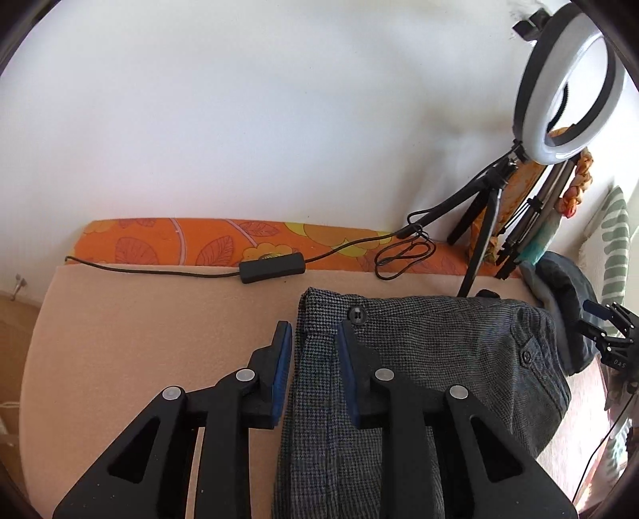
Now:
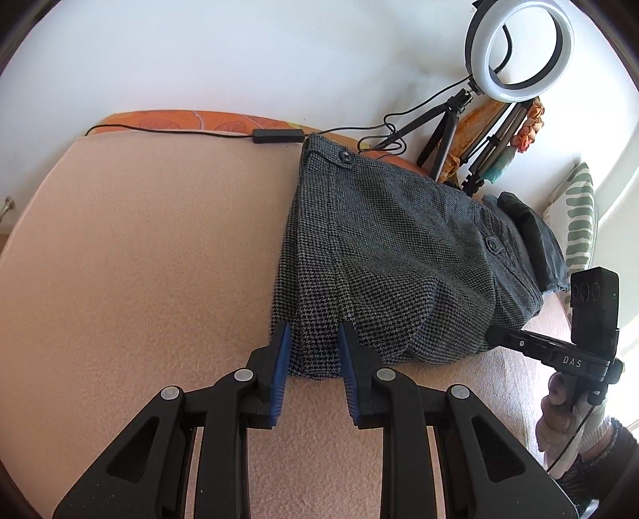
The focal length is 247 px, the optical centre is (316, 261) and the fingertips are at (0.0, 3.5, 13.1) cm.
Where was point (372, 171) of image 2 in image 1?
[390, 326]
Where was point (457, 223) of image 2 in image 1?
[490, 352]
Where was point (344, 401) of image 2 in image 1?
out of view
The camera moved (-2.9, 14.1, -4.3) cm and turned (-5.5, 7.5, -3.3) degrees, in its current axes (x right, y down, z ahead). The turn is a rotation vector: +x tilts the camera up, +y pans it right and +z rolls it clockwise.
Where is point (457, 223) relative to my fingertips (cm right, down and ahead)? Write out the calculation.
In image 1: (490, 352)
Lens distortion: too large to triangulate
Depth by eye: about 28.1 cm
Right of the camera: about 18.2 cm
Down from the camera: about -5.0 cm
From the fingertips = (right, down, depth) - fingertips = (18.2, -5.0, 28.1) - (0.0, 3.5, 13.1) = (18.2, -8.5, 15.0) cm
Would the fingertips close on that exact spot? no
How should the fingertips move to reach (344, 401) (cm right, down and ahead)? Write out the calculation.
In image 1: out of view, so can't triangulate
Depth by eye: about 13.5 cm
Right of the camera: about 1.7 cm
Down from the camera: about 8.7 cm
From the fingertips = (right, down, depth) - fingertips = (1.7, 8.7, 13.5) - (0.0, 3.5, 13.1) = (1.7, 5.2, 0.4) cm
Would the fingertips close on that exact spot? no
